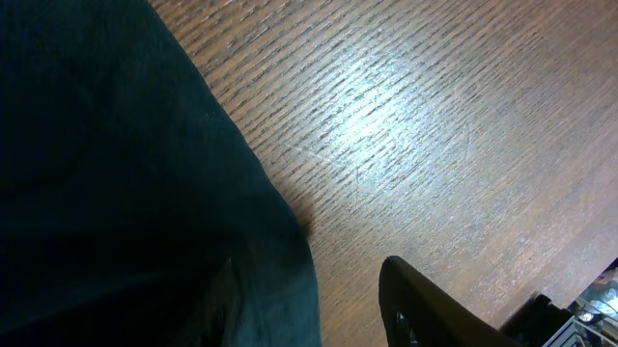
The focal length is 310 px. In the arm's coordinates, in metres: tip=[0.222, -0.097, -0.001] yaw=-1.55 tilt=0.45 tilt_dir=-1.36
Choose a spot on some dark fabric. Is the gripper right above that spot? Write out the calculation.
Dark fabric: pixel (155, 255)
Spot straight below the gripper: (291, 267)
Error right in the image ≈ -0.039 m
Error up in the image ≈ 0.016 m
Image right, in the arm's axes = (cos(yaw), sin(yaw)) = (cos(-1.55), sin(-1.55)) = (0.021, -1.000)
Image up, in the arm's axes = (-sin(yaw), cos(yaw)) = (1.000, 0.021)
Move = error right × image right + error up × image up = -0.039 × (0.021, -1.000) + 0.016 × (1.000, 0.021) = (0.015, 0.039) m
Target = tip + move = (0.222, -0.097) + (0.015, 0.039) = (0.237, -0.058) m
Distance to move = √(0.015² + 0.039²) = 0.042 m
Lined up (within 0.02 m)? 0.042 ≥ 0.02, so no
